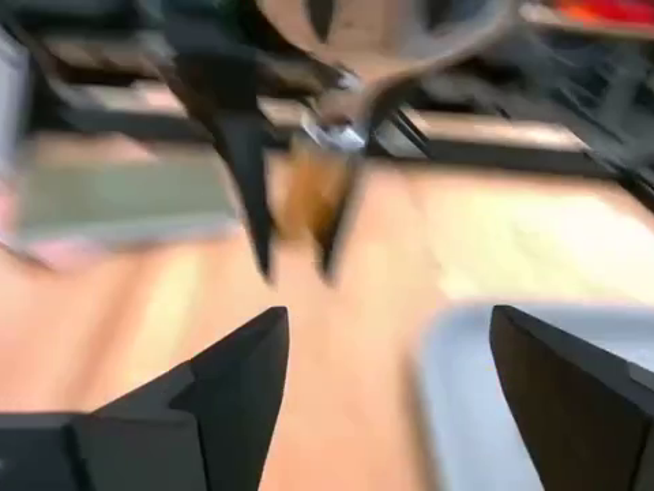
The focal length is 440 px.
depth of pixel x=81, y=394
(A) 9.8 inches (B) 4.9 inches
(A)
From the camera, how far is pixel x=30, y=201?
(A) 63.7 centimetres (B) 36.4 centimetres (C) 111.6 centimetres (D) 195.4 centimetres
(B)
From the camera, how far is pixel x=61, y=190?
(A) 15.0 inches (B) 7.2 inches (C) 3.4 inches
(A)
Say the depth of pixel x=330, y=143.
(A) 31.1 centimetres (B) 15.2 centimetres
(B)
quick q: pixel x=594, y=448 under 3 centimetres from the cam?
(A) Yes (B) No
(B)
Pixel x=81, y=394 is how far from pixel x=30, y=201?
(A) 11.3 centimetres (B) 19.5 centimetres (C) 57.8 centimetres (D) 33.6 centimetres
(B)
